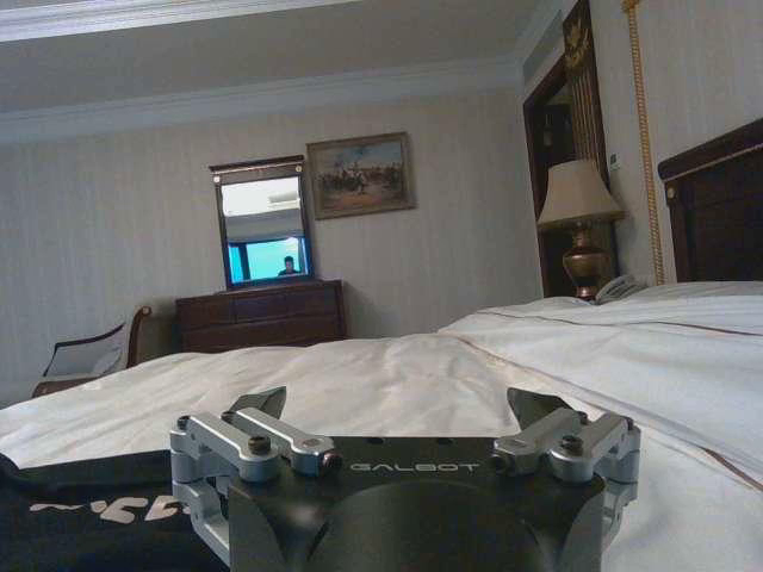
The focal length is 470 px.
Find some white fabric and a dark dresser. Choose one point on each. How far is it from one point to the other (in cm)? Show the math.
White fabric: pixel (433, 384), depth ≈ 82.5 cm
Dark dresser: pixel (303, 312), depth ≈ 320.0 cm
Offset across the image ≈ 60.2 cm
Depth offset = 320.0 - 82.5 = 237.5 cm
Distance = √(offset across the image² + depth offset²) = √(60.2² + 237.5²) = 245.0 cm
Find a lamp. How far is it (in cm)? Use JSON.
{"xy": [578, 199], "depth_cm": 227.4}
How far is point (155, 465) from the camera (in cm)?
51.4
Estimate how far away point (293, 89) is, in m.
3.68
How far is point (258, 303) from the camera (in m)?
3.20
